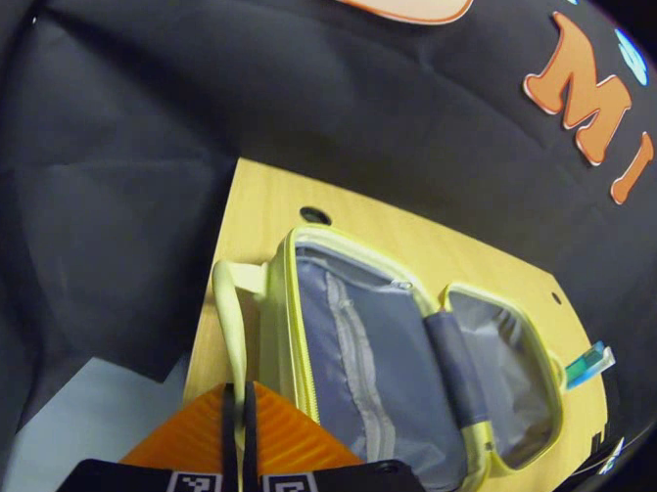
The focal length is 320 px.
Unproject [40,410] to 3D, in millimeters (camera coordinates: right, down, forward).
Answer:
(-751, 539, 470)

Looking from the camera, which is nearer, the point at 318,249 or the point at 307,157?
the point at 318,249

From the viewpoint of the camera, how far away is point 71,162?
36.0cm

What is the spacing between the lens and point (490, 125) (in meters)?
0.532

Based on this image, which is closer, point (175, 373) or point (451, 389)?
point (451, 389)

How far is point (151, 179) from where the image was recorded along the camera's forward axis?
48.1 cm

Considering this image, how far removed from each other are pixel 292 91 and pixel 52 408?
3.496 feet

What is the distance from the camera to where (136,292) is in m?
0.572

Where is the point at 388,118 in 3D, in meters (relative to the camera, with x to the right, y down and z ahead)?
(0.118, -0.250, 0.510)

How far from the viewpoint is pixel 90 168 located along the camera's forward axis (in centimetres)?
39.1

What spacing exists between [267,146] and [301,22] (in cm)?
26.2

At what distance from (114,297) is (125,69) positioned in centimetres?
52.6

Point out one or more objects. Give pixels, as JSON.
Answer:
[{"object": "pale yellow suitcase", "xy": [398, 356]}, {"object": "blue skin care tube", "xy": [587, 364]}]

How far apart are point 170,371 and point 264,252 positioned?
67.1 cm

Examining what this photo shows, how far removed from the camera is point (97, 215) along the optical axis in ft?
1.454

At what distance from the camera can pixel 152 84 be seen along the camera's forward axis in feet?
1.223

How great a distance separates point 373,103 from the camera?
48.3cm

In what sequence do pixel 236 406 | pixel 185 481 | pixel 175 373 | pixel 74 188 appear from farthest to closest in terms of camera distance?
pixel 175 373, pixel 74 188, pixel 236 406, pixel 185 481
